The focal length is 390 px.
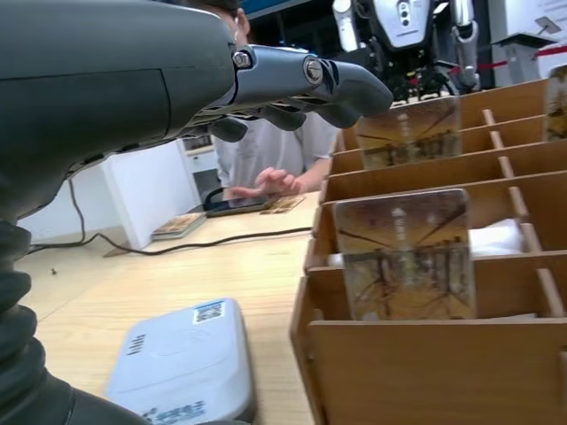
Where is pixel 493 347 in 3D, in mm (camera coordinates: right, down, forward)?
(79, 51, 142)

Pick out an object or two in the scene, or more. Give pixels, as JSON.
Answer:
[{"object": "white card reader", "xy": [187, 363]}]

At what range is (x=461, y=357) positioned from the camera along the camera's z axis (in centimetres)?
14.7

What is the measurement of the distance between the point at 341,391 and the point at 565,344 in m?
0.09

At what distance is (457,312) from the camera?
0.551 ft

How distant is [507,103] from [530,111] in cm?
1.4

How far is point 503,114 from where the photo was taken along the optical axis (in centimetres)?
24.4

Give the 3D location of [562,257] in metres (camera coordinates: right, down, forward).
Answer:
(0.109, 0.018, 0.148)

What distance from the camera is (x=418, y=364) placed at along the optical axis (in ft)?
0.51

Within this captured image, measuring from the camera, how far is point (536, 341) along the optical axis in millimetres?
136

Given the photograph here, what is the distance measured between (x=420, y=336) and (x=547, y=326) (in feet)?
0.14

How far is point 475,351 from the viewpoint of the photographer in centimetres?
14.5

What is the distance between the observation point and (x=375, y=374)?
0.536ft

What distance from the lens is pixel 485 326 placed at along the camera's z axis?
139mm
